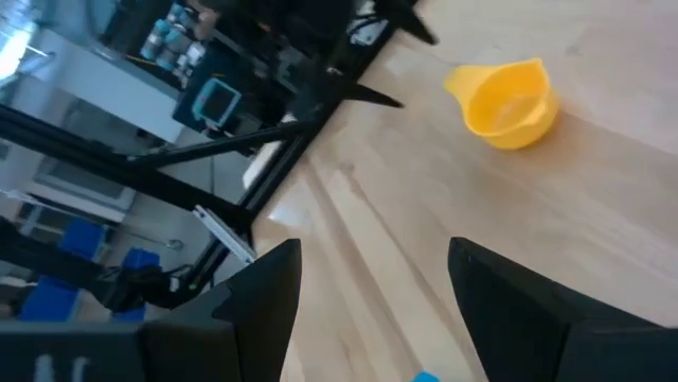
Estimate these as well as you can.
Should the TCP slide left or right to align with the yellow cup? right
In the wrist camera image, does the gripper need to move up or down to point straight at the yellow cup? up
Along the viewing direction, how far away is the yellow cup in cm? 31.7
